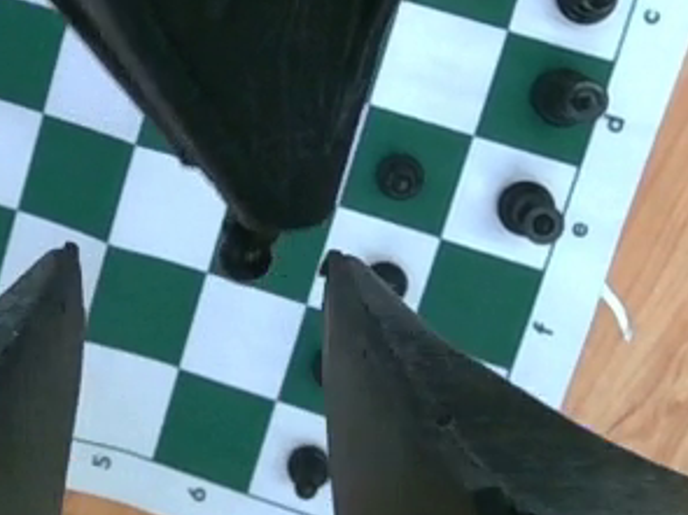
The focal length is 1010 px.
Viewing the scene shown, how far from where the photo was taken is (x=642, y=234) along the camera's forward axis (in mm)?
358

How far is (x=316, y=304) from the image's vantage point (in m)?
0.362

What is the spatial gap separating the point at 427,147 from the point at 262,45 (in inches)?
9.51

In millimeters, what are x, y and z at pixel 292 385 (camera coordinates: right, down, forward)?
(-19, 45, 368)

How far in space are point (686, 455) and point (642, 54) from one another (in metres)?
0.139

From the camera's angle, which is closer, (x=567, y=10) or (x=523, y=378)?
(x=567, y=10)

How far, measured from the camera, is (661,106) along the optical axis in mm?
348

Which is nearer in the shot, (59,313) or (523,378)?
(59,313)

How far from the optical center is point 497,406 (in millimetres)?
95

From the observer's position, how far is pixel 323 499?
375 millimetres

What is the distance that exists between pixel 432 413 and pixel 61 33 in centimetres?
29.0

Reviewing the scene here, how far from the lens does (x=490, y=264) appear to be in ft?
1.178

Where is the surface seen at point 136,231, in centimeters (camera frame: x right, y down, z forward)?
(-7.5, -0.9, 35.8)

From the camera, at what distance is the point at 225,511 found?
0.378 metres

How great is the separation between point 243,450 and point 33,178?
12.5 cm

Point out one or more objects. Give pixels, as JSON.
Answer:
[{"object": "pawn", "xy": [243, 255]}]

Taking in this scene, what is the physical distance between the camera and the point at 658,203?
356mm

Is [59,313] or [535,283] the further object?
[535,283]
